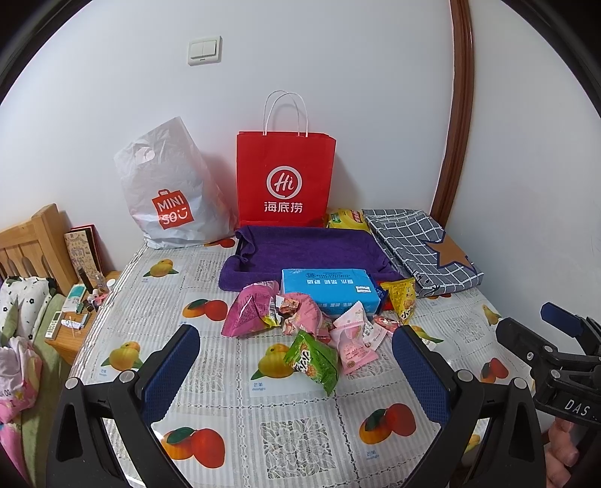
Measure how far the spot at pixel (x=298, y=401) and the red paper bag at (x=286, y=180) are from each other. No need to be exact.
46 cm

Depth reading at the purple cloth tray at (x=312, y=250)? No need to be exact.
57 cm

What's the distance from my viewpoint to the blue tissue pack at (x=331, y=291)? No need to be exact.
36 cm

I want to know how far the red paper bag at (x=286, y=180) is from the camera. No need to be exact.
53 cm

What is the distance between the camera and the green packet at (x=312, y=360)? No need to be exact.
26 cm

When you look at this picture and think about how far things are from the camera, which would you say is nearer, the desk at (x=289, y=443) or the spot at pixel (x=261, y=405)?
the desk at (x=289, y=443)

Judge whether the spot at pixel (x=422, y=205) lies more than 200 cm away from the camera. (yes/no)
no

